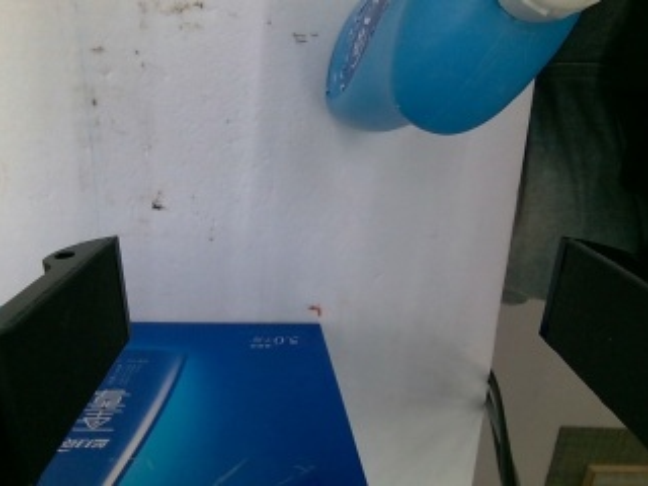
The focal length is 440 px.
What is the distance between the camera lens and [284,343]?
0.975 ft

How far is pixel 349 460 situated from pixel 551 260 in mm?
311

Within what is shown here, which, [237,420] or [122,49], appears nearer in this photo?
[237,420]

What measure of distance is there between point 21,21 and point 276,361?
25.9 centimetres

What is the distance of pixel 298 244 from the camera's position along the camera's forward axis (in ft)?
1.031

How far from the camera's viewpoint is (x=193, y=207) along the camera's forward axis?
0.973 feet

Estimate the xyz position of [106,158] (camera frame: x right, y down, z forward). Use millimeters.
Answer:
(-144, -55, 280)

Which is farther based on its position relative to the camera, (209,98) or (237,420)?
(209,98)

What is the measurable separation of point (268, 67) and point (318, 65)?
0.108 feet

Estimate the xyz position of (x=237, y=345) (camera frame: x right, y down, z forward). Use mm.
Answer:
(-57, 68, 288)

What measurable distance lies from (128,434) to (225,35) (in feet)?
0.767

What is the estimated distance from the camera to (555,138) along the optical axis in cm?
41.1

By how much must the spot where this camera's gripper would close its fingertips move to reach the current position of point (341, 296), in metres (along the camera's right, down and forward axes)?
(0.010, 0.032, 0.215)

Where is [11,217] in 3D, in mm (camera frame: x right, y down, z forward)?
(-210, -17, 280)

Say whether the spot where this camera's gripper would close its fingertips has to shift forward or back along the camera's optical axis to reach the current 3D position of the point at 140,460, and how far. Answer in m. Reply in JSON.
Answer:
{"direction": "forward", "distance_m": 0.068}

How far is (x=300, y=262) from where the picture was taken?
31.8 centimetres

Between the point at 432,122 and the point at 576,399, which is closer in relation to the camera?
the point at 432,122

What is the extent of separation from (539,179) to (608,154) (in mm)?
56

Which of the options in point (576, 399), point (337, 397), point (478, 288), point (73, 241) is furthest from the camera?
point (576, 399)

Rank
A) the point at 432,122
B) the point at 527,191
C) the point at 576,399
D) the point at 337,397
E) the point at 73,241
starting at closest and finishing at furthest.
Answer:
the point at 432,122
the point at 337,397
the point at 73,241
the point at 527,191
the point at 576,399

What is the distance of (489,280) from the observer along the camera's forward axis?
0.345 meters

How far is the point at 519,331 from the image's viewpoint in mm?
1170

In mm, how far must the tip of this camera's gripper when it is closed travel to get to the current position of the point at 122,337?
53

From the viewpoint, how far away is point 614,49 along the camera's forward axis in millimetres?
376

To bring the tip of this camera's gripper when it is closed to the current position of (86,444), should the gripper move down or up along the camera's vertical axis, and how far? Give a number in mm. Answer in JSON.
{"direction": "down", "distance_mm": 82}

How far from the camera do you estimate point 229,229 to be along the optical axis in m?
0.304

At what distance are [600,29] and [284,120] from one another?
0.947 feet
